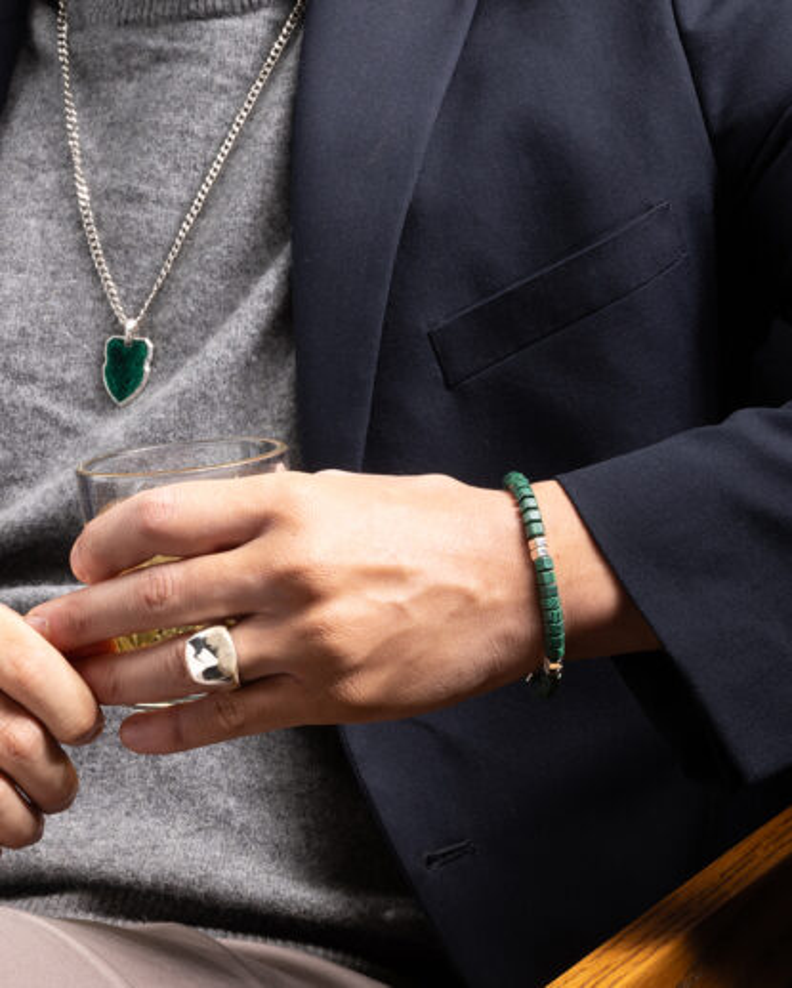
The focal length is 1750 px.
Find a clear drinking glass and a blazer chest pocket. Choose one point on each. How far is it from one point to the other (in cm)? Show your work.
Clear drinking glass: at (165, 472), depth ~ 54.9 cm
Blazer chest pocket: at (558, 296), depth ~ 66.0 cm
Gap in the image plane ~ 15.0 cm
Depth gap = 66.0 - 54.9 = 11.1 cm
Straight-line distance = sqrt(gap in the image plane**2 + depth gap**2) = sqrt(15.0**2 + 11.1**2) = 18.7 cm
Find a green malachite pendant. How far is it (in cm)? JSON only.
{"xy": [126, 367], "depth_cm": 72.6}
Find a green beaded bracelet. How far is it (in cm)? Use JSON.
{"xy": [544, 586], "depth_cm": 55.5}
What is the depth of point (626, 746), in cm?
68.2
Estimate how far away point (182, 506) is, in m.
0.52
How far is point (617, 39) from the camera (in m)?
0.66
